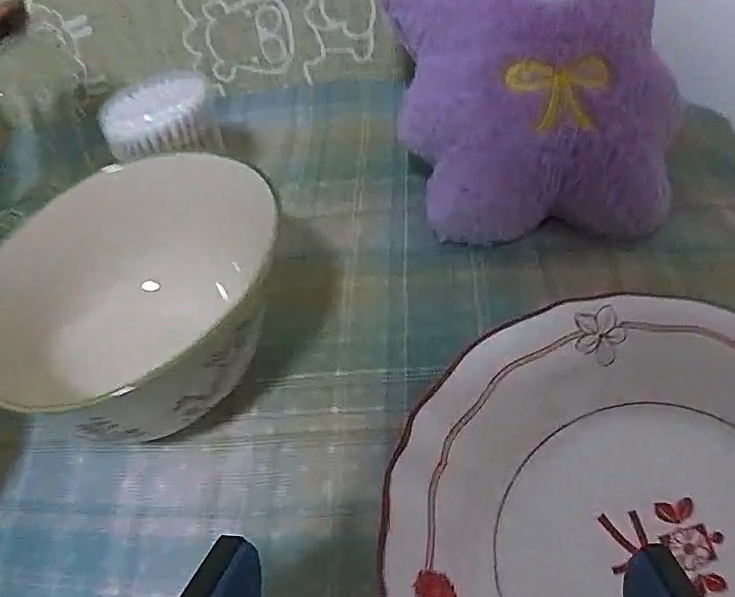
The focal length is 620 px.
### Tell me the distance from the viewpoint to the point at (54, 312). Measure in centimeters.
22.7

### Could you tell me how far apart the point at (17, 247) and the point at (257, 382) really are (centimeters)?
11.6

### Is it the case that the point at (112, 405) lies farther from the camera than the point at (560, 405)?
no

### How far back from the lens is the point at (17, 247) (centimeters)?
22.1

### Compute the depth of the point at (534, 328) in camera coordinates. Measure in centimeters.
20.2

